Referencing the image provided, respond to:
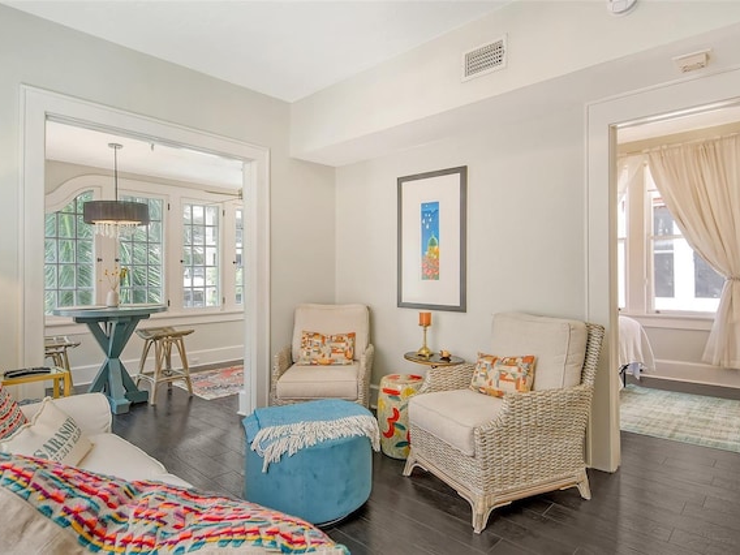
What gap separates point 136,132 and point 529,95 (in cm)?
265

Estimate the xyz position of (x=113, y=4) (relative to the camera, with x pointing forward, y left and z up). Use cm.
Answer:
(261, 151, 161)

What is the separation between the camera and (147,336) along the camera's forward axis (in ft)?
14.9

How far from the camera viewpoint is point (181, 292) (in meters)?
6.19

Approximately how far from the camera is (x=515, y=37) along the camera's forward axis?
2648mm

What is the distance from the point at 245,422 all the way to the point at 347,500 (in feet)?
2.15

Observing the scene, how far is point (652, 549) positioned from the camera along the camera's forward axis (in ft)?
6.86

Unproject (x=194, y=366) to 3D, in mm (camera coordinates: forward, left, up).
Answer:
(6112, 2403, -1222)

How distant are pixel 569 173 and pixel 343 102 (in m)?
1.82

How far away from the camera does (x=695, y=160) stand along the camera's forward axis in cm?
517

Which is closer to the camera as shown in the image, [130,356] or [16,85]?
[16,85]

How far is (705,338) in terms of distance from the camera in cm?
525

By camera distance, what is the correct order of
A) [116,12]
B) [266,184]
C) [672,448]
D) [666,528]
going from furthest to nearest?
[266,184] → [672,448] → [116,12] → [666,528]

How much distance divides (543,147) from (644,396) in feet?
10.2

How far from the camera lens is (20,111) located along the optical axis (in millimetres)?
2619

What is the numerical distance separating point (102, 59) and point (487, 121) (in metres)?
2.67

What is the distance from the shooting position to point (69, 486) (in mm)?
728

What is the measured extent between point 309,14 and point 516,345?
95.2 inches

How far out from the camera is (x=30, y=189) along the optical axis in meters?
2.65

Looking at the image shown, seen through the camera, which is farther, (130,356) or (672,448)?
(130,356)

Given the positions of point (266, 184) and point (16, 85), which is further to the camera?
point (266, 184)

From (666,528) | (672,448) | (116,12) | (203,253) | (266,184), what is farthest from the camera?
(203,253)

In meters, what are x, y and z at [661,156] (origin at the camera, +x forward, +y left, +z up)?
(5.41, -3.40, 1.41)
